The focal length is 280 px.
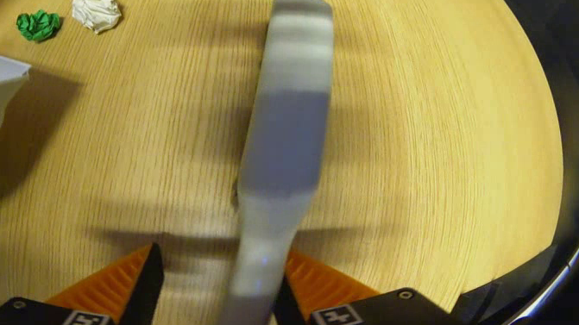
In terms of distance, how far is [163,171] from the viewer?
0.151 m

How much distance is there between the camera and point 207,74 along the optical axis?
163 millimetres

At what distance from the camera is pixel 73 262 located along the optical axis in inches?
5.16

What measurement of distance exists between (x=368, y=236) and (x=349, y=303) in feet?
0.272

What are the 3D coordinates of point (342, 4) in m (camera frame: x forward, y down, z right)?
(0.189, -0.139, 0.054)

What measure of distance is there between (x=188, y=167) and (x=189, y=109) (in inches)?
1.64

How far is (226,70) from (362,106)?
3.75 inches

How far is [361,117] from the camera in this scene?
0.179 m

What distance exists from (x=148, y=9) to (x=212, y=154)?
14.0 centimetres

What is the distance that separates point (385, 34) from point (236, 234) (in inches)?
7.85

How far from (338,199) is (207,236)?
0.082 meters

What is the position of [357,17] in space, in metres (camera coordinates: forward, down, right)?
(0.190, -0.125, 0.064)

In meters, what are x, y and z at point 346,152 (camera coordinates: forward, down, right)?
(0.174, -0.007, 0.037)

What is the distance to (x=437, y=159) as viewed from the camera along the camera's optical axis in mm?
189

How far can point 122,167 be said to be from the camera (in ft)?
0.479

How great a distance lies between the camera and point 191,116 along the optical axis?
6.21 inches

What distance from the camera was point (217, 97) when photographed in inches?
6.39

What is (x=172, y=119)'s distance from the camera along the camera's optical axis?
0.510 ft
